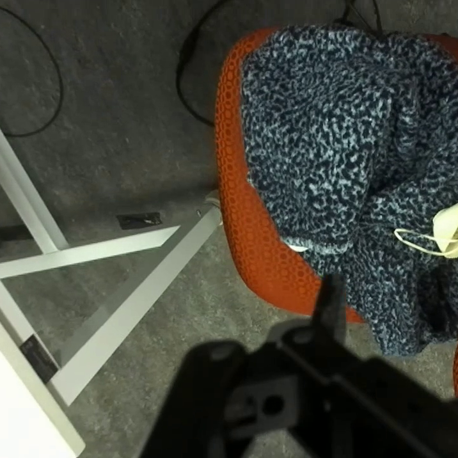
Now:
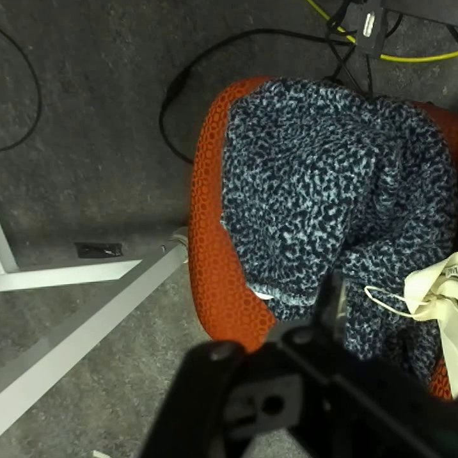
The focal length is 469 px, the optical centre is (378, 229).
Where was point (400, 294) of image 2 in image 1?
[429, 234]
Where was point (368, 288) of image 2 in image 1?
[397, 231]
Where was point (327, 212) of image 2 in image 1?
[349, 160]
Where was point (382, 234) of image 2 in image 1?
[406, 176]
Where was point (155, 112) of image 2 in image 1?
[171, 78]
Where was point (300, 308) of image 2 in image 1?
[334, 257]
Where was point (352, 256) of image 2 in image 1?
[379, 200]
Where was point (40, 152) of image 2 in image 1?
[69, 131]
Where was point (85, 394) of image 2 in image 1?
[148, 354]
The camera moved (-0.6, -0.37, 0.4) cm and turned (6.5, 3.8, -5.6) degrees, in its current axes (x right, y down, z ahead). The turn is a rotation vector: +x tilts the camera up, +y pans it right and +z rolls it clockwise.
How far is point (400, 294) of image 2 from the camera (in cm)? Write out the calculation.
Match in image 1: (429, 234)
Lens distortion: small
Corrected for the turn = (429, 234) rotated by (-6.5, -3.8, 5.6) degrees = (395, 291)
Disparity in x = 395 - 400 = -5 px, too small to triangulate
Depth ≈ 61.4 cm
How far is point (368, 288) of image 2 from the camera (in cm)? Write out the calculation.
Match in image 1: (397, 231)
Lens distortion: small
Corrected for the turn = (397, 231) rotated by (-6.5, -3.8, 5.6) degrees = (363, 285)
Disparity in x = 363 - 368 = -5 px, too small to triangulate
Depth ≈ 62.9 cm
